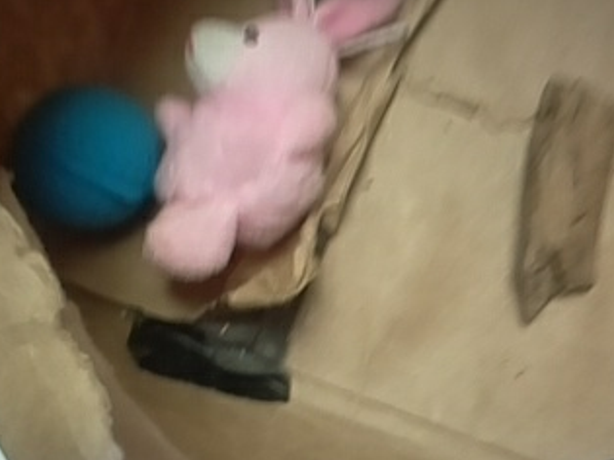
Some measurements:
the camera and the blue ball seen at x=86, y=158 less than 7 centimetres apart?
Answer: no
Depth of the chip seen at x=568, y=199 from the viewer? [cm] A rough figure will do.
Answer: 17 centimetres
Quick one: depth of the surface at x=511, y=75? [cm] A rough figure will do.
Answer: 19 centimetres
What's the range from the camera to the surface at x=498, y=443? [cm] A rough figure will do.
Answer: 17 centimetres
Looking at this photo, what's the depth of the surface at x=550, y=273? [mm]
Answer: 172 millimetres
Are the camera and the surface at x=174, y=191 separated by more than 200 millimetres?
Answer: no
